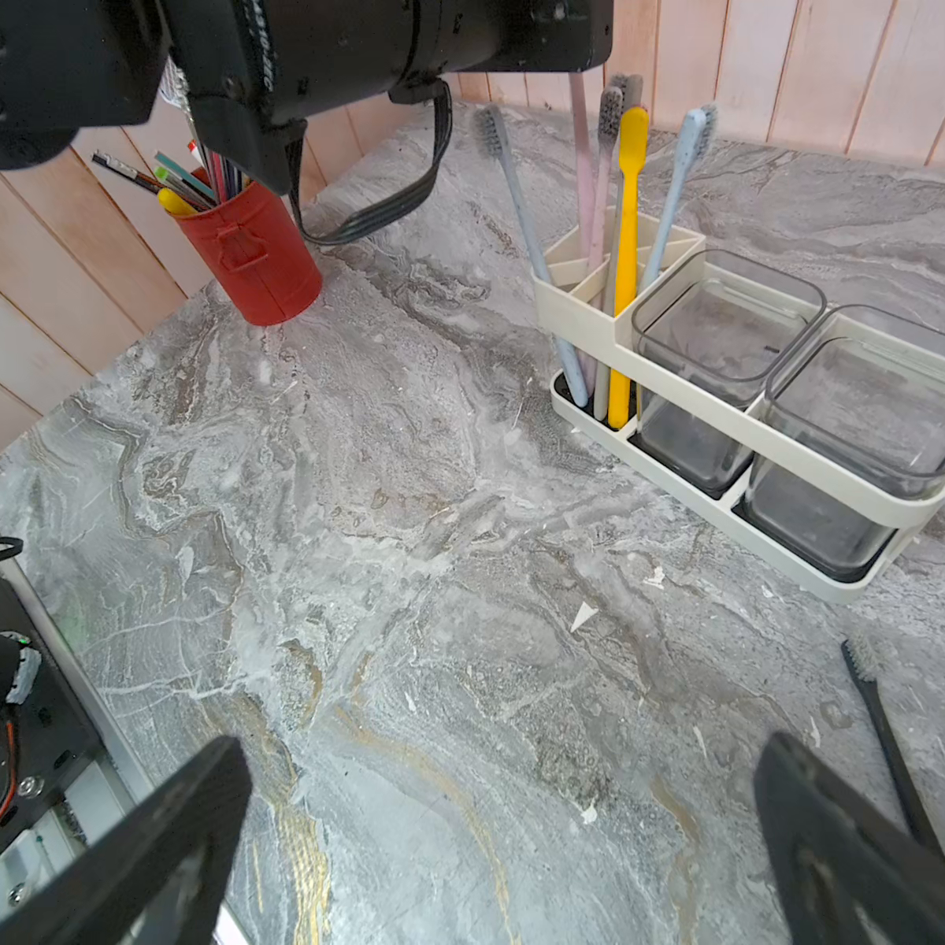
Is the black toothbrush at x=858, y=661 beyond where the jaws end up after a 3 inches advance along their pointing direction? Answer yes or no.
Yes
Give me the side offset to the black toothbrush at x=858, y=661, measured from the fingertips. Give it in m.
0.179 meters right
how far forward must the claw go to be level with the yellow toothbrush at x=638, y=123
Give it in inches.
8.9 inches
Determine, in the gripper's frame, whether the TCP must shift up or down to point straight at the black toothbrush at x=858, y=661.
Down
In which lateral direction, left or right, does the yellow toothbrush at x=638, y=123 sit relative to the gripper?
Right
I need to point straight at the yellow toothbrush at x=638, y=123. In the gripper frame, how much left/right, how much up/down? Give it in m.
0.060 meters right, 0.112 meters up
